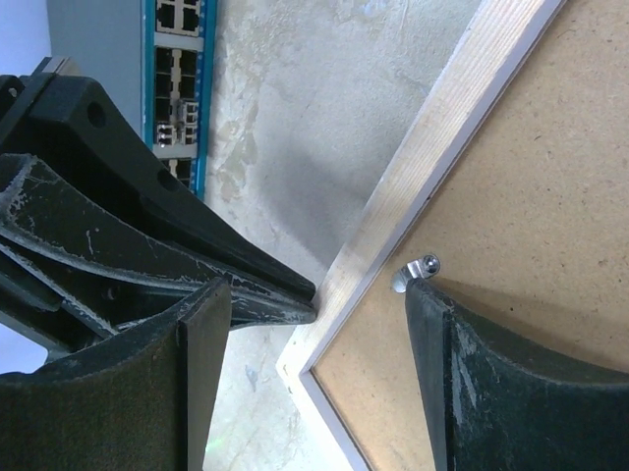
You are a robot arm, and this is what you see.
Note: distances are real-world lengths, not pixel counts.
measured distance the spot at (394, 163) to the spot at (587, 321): 7 cm
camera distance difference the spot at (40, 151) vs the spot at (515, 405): 6 cm
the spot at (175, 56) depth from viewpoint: 25 cm
